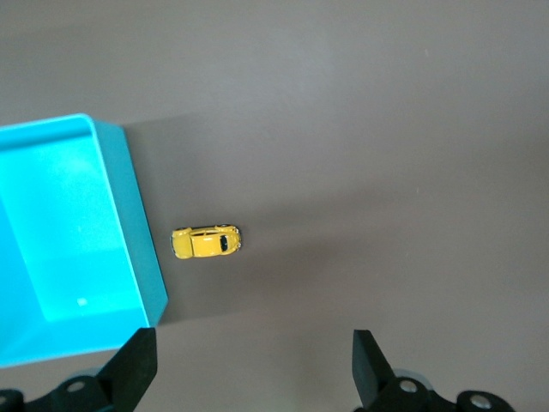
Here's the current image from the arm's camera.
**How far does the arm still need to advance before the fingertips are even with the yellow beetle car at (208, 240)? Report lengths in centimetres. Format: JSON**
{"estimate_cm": 34.4}

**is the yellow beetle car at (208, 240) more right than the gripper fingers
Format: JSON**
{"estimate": false}

